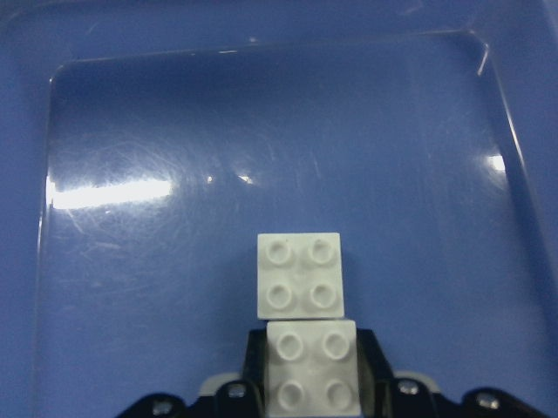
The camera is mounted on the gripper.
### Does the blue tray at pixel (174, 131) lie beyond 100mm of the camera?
yes

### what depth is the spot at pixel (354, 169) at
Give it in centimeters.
18.6cm

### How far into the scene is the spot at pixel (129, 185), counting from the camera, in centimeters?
18.3cm

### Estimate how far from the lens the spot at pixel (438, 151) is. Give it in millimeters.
189mm

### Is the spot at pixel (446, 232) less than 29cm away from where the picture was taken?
yes

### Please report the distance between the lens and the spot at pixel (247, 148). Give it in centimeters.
18.9cm

